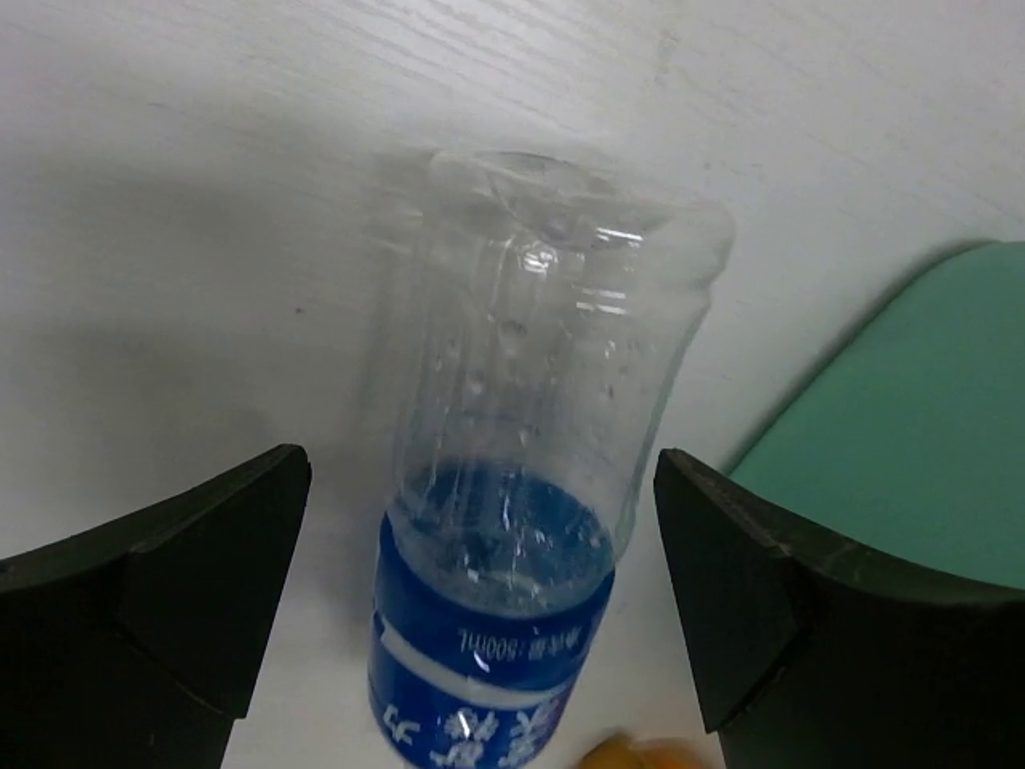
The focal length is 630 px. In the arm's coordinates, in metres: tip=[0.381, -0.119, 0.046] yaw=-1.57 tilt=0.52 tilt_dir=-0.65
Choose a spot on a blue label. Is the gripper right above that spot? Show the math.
Blue label: pixel (471, 688)
Spot straight below the gripper: (440, 392)
Error right in the image ≈ -0.008 m (measured parallel to the ground, though from here the point appears right of the landing spot)
Error up in the image ≈ -0.051 m
Image right, in the arm's axes = (cos(yaw), sin(yaw)) = (cos(-1.57), sin(-1.57)) = (0.001, -1.000)
Image up, in the arm's axes = (-sin(yaw), cos(yaw)) = (1.000, 0.001)
Move = error right × image right + error up × image up = -0.008 × (0.001, -1.000) + (-0.051) × (1.000, 0.001) = (-0.051, 0.008) m
Target = tip + move = (0.381, -0.119) + (-0.051, 0.008) = (0.330, -0.111) m
Distance to move = √((-0.051)² + 0.008²) = 0.052 m
Lined up (within 0.02 m)? 0.052 ≥ 0.02, so no
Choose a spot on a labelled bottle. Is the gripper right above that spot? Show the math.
Labelled bottle: pixel (564, 281)
Spot straight below the gripper: (440, 392)
Error right in the image ≈ 0.037 m
Error up in the image ≈ 0.030 m
Image right, in the arm's axes = (cos(yaw), sin(yaw)) = (cos(-1.57), sin(-1.57)) = (0.001, -1.000)
Image up, in the arm's axes = (-sin(yaw), cos(yaw)) = (1.000, 0.001)
Move = error right × image right + error up × image up = 0.037 × (0.001, -1.000) + 0.030 × (1.000, 0.001) = (0.030, -0.037) m
Target = tip + move = (0.381, -0.119) + (0.030, -0.037) = (0.411, -0.156) m
Distance to move = √(0.030² + (-0.037)²) = 0.048 m
Lined up (within 0.02 m)? 0.048 ≥ 0.02, so no
